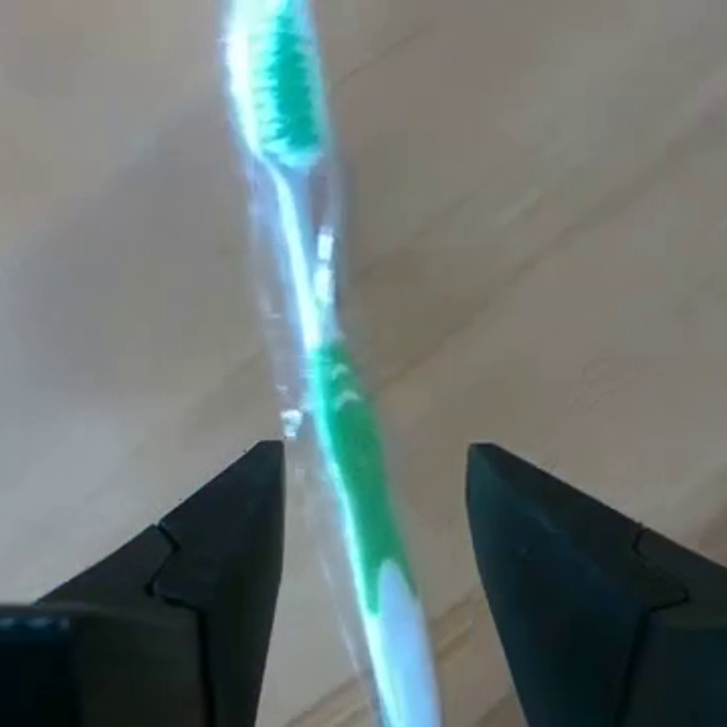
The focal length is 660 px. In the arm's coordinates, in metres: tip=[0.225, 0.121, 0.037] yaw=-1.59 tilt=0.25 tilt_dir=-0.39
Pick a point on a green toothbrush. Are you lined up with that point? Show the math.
Green toothbrush: pixel (332, 404)
Spot straight below the gripper: (350, 443)
Offset right in the image ≈ -0.004 m
Offset up in the image ≈ 0.008 m
Image right, in the arm's axes = (cos(yaw), sin(yaw)) = (cos(-1.59), sin(-1.59)) = (-0.019, -1.000)
Image up, in the arm's axes = (-sin(yaw), cos(yaw)) = (1.000, -0.019)
Move = offset right × image right + offset up × image up = -0.004 × (-0.019, -1.000) + 0.008 × (1.000, -0.019) = (0.008, 0.004) m
Goal = tip + move = (0.225, 0.121) + (0.008, 0.004) = (0.233, 0.125) m
Length of the move = √(0.008² + 0.004²) = 0.009 m
Lined up (within 0.02 m)? 0.009 < 0.02, so yes
